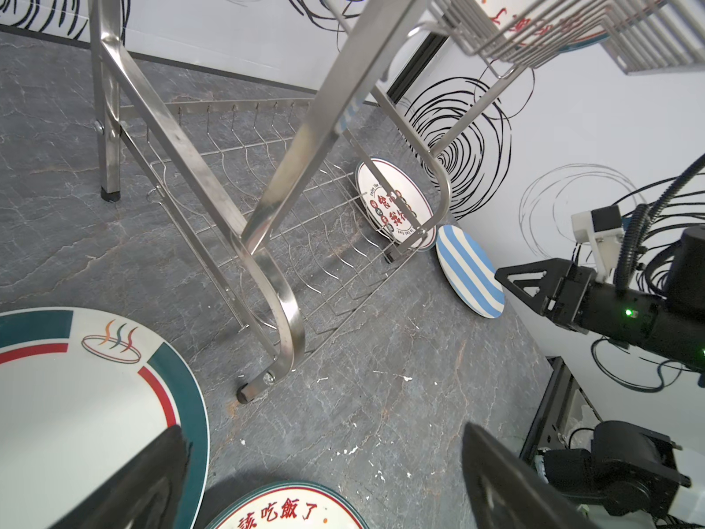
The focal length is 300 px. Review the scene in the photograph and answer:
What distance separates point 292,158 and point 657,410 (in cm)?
85.5

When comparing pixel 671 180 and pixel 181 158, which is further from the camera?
pixel 671 180

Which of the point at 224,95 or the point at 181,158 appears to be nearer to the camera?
the point at 181,158

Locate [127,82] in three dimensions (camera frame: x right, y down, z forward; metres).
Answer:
(-0.139, -0.105, 0.171)

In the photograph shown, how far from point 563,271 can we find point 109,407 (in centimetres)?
46.3

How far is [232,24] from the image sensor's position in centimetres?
45.5

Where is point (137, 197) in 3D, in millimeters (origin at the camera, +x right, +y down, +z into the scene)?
(-227, -66, 291)

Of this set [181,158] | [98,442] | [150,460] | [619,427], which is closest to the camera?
[150,460]

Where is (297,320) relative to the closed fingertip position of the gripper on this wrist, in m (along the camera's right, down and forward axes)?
(-0.023, -0.021, 0.077)

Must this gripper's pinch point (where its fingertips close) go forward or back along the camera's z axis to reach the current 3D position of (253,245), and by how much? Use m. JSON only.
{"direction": "forward", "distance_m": 0.067}

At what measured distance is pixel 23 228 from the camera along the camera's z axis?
0.22 m

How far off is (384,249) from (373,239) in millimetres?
24

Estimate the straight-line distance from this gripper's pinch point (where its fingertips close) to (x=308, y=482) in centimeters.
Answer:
20.0

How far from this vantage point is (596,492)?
0.40 m

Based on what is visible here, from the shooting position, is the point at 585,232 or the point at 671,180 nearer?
the point at 585,232

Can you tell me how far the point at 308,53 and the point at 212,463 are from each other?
63.9 cm

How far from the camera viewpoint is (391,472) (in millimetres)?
327

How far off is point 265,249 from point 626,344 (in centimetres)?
40.9

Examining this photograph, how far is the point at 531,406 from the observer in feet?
1.83

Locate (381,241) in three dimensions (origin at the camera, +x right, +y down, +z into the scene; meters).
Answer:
(0.047, -0.036, 0.514)

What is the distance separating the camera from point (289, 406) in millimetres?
292

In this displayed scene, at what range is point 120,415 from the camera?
204 millimetres

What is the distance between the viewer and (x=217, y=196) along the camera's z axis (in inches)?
6.64

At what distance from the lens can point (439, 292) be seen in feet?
1.80

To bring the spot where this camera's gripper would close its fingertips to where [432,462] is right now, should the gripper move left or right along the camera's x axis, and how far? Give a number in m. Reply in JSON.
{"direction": "right", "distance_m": 0.104}

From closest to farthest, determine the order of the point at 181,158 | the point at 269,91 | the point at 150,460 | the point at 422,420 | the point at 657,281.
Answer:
1. the point at 150,460
2. the point at 181,158
3. the point at 422,420
4. the point at 269,91
5. the point at 657,281
